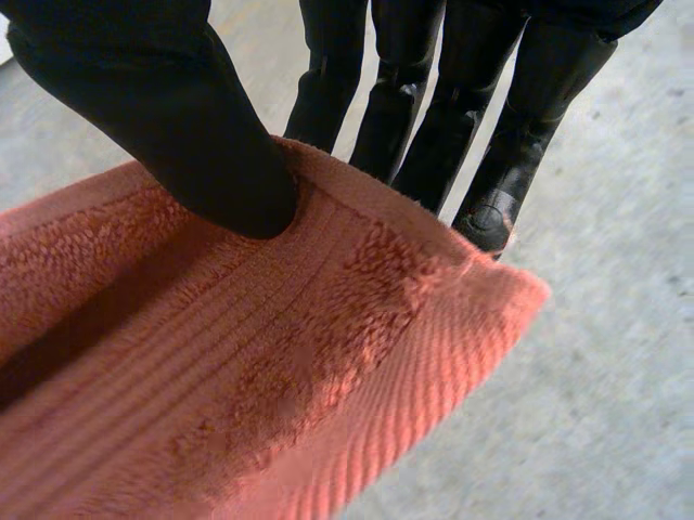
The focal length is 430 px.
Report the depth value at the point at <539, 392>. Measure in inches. That's 24.0 inches.
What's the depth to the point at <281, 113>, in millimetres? Close to 740 millimetres.
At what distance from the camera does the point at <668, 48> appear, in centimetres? That's 71.4 centimetres.
